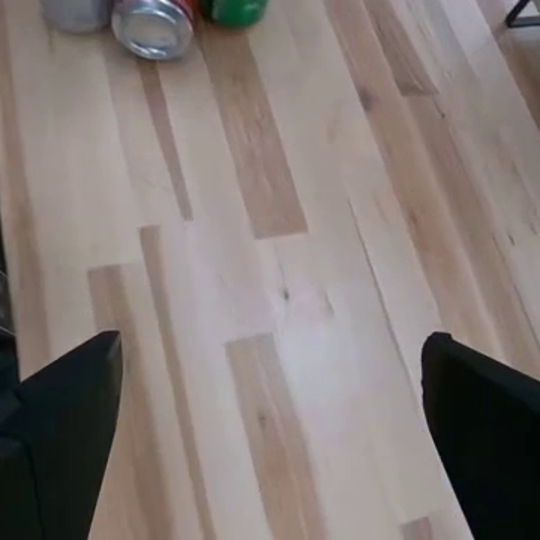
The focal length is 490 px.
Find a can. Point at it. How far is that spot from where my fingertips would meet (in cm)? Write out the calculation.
Where the fingertips would meet: at (277, 356), depth ~ 10.9 cm
Can: at (153, 23), depth ~ 38.7 cm
Ahead = object depth - fingertip depth = 38.7 - 10.9 = 27.8 cm
Right of the fingertips ~ -7.2 cm
Down from the fingertips ~ -21.9 cm
Straight-line distance = sqrt(ahead**2 + right**2 + down**2) = sqrt(27.8**2 + (-7.2)**2 + (-21.9)**2) = 36.1 cm
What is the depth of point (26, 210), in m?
0.363
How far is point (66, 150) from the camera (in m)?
0.384
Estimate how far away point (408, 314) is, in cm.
38.3
